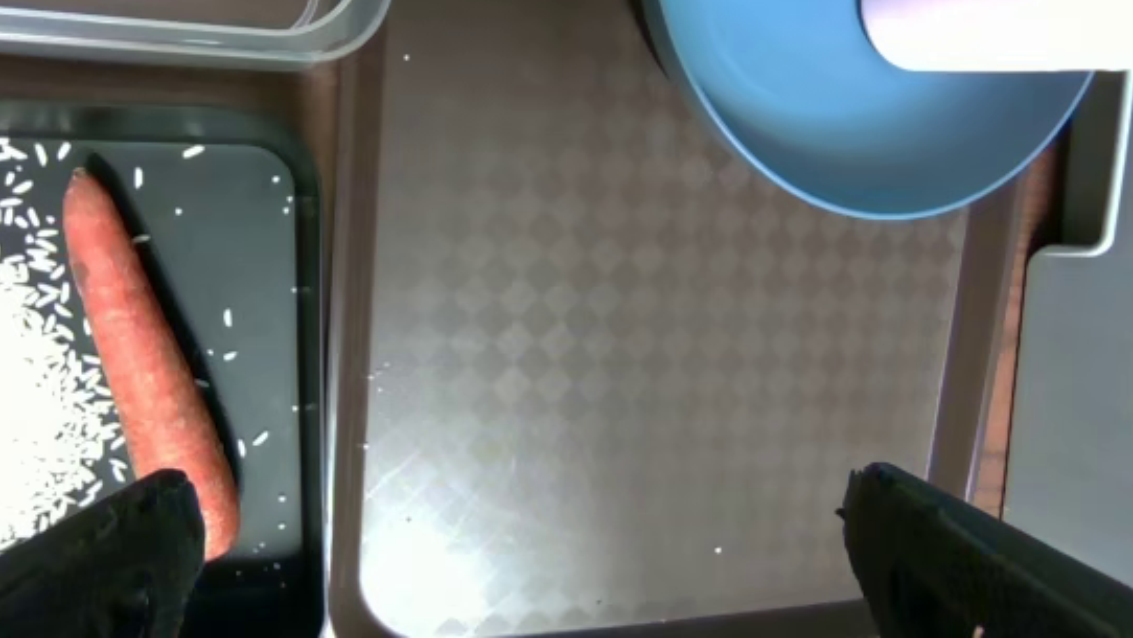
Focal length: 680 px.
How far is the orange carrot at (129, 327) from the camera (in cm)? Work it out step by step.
Real size: about 13.4 cm
Edge pixels: (73, 174), (214, 557)
Size in the image = sqrt((214 - 73)^2 + (557 - 174)^2) = 408 px
Depth = focal length * real size / size in the image = 680 * 13.4 / 408 = 22.3 cm
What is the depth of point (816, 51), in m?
0.28
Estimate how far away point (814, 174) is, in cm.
26.3
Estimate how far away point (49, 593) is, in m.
0.07
